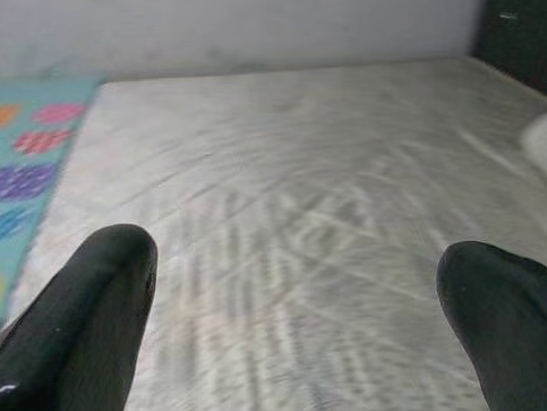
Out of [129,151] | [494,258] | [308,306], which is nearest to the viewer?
[494,258]

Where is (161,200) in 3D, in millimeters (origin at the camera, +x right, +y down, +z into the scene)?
(-204, -7, 842)

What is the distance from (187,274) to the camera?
0.679m

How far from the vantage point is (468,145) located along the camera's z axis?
3.381 ft

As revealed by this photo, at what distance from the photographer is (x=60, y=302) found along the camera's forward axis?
0.069 m

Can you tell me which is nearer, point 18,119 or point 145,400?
point 145,400

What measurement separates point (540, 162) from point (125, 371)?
100.9cm

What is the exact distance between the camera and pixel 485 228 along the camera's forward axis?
779mm

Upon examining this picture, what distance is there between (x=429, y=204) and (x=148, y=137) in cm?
62.7

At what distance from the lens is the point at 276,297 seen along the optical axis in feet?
2.099

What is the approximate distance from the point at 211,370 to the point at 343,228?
342mm

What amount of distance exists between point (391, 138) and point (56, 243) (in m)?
0.724

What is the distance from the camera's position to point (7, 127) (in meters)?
1.084

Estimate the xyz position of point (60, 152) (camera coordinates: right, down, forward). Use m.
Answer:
(-0.459, -0.113, 0.996)

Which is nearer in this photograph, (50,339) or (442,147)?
(50,339)

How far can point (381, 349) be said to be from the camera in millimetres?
564

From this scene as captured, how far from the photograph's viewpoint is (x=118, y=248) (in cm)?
8.9

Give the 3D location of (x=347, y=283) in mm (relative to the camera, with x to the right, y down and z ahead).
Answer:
(106, 114, 662)

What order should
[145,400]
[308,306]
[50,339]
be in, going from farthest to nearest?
[308,306], [145,400], [50,339]

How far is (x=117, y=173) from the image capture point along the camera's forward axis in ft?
3.030

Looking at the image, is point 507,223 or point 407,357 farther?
point 507,223

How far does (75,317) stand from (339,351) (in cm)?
53.4

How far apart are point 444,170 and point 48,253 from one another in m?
0.749
